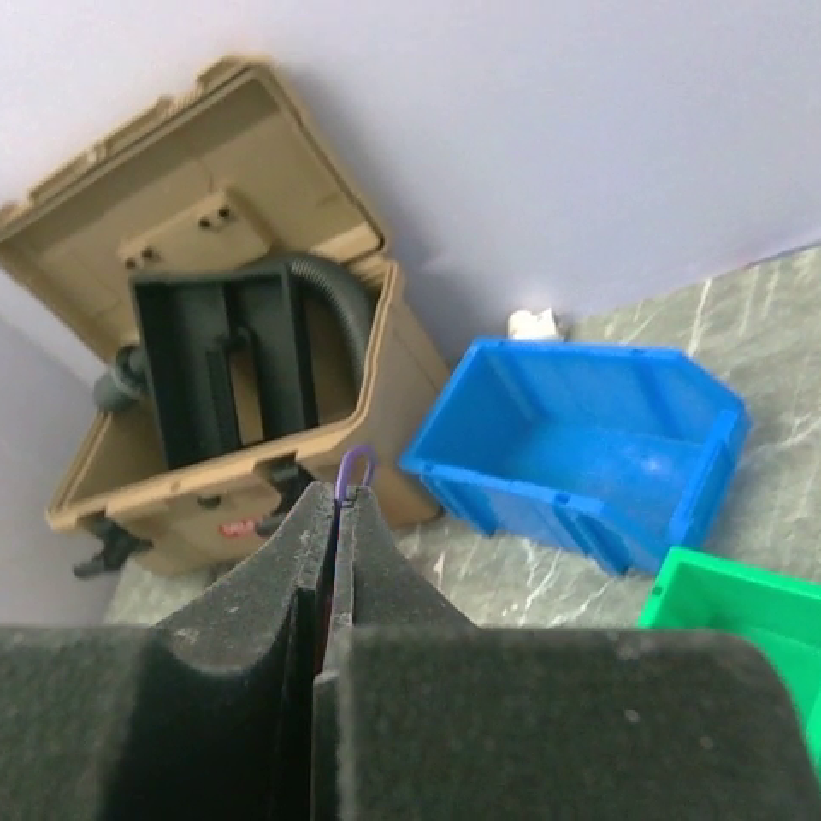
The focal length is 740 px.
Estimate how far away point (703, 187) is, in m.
0.691
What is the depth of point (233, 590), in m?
0.091
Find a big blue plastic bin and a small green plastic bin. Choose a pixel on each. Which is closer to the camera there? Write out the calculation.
Big blue plastic bin: at (578, 440), depth ≈ 70.7 cm
Small green plastic bin: at (799, 616), depth ≈ 46.3 cm
Comparison: 46.3 < 70.7
Closer to the camera: small green plastic bin
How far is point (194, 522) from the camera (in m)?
0.807
